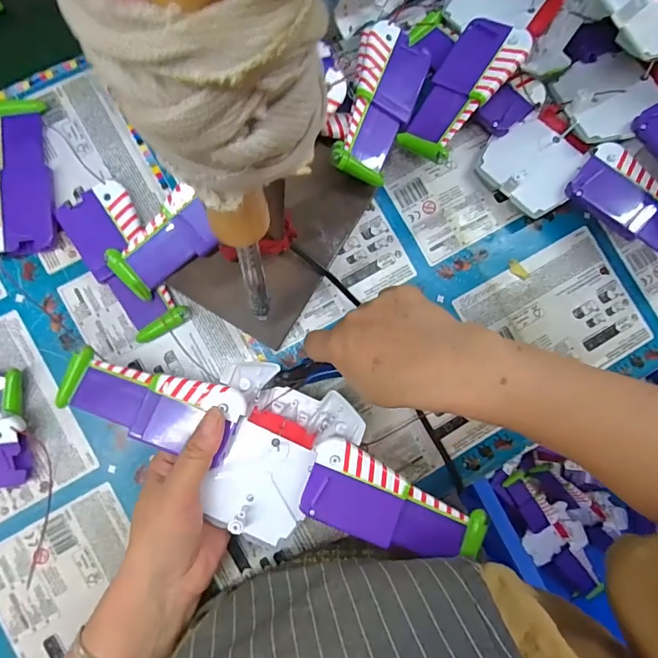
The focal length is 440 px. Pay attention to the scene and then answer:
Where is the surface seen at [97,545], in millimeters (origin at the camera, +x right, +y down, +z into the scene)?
(-171, 160, 327)

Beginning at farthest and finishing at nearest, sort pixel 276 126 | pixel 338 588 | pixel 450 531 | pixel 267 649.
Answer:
pixel 450 531
pixel 338 588
pixel 267 649
pixel 276 126

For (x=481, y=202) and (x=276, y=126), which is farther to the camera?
(x=481, y=202)

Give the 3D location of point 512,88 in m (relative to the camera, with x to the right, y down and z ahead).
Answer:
(0.145, -0.190, 0.350)

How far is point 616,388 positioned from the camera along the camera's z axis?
243 millimetres

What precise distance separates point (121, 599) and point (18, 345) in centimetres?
19.6

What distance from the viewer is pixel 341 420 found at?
12.49 inches

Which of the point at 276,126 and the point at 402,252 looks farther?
the point at 402,252

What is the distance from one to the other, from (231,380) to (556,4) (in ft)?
1.25

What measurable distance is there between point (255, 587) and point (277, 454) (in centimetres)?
8.2

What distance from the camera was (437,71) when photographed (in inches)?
13.67

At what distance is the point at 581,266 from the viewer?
0.37 meters

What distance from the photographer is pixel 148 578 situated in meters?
0.27

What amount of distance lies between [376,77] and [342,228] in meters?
0.11

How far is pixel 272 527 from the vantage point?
0.978 feet

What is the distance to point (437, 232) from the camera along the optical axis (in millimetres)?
364

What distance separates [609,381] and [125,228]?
337mm

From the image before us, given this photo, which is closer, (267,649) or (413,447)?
(267,649)

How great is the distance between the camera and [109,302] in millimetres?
340

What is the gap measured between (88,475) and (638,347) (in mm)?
446

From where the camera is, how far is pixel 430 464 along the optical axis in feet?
1.15

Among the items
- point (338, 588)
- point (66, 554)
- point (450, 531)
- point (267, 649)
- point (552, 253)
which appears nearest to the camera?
point (267, 649)

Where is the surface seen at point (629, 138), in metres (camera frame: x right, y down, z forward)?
(0.235, -0.149, 0.346)
